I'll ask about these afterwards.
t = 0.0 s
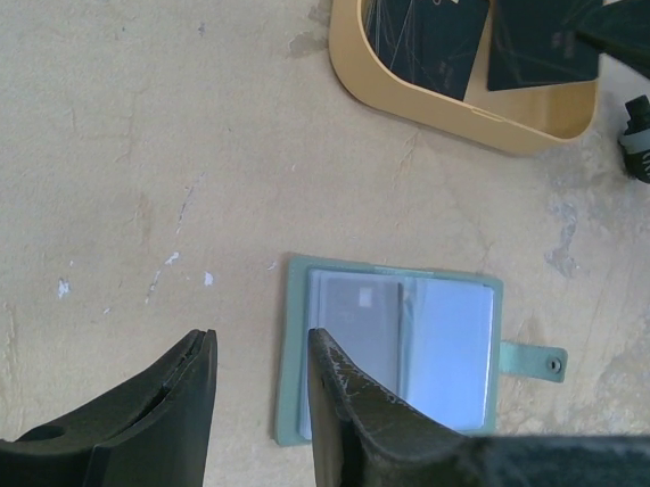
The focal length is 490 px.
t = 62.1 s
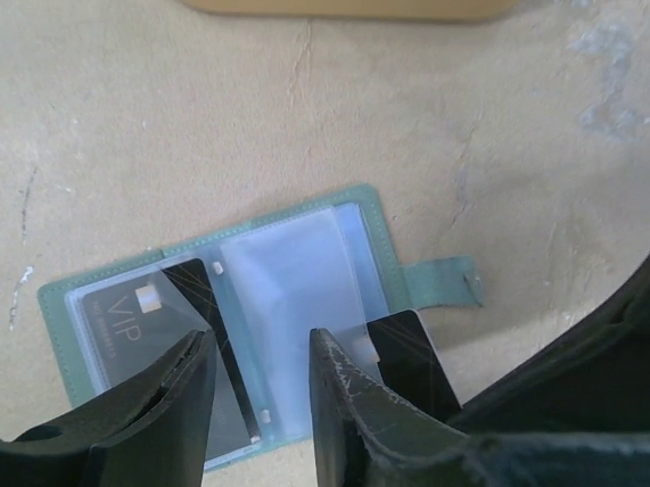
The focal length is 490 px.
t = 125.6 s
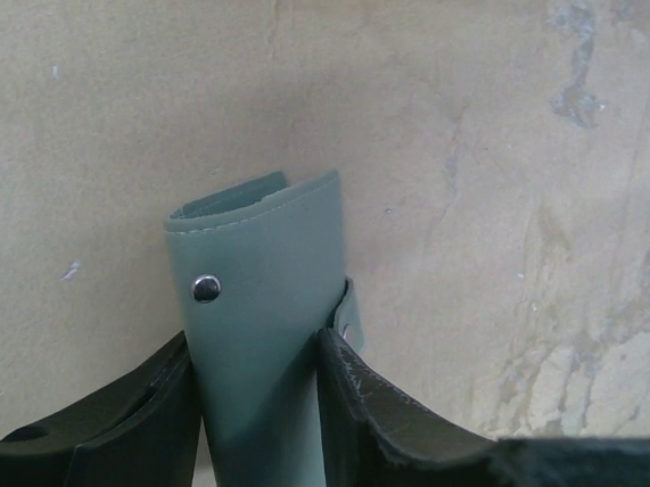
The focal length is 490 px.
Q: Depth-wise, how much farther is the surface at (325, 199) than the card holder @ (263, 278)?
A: roughly 2.2 cm
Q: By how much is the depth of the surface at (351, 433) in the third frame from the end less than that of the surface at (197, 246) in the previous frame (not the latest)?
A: 14.8 cm
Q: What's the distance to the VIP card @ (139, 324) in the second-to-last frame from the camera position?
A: roughly 21.6 cm
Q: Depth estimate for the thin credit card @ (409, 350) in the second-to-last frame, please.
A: roughly 18.1 cm
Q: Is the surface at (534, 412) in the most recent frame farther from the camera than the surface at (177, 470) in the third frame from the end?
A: yes
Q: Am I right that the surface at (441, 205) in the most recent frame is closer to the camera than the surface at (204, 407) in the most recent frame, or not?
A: no
